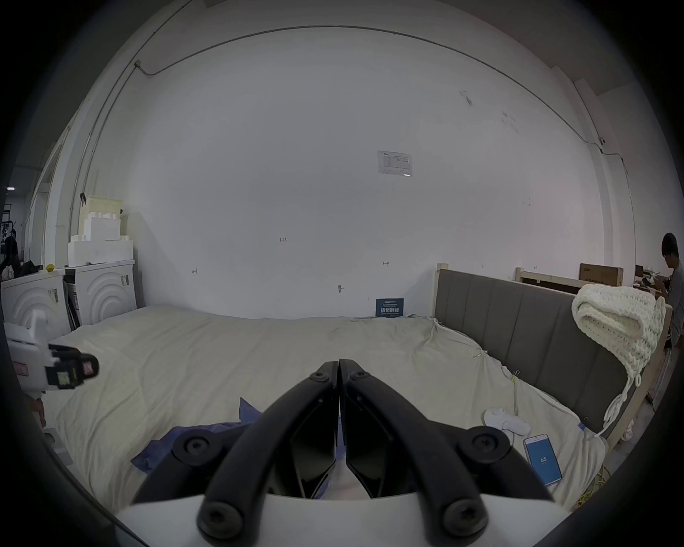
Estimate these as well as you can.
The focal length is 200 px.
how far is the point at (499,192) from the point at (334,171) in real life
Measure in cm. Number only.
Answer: 127.1
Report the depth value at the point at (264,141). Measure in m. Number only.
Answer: 1.068
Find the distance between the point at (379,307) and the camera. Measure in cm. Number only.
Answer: 122.1
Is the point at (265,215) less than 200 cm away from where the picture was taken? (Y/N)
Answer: Y.
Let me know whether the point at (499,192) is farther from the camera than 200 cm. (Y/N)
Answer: N.
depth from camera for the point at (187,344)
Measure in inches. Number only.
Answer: 25.8
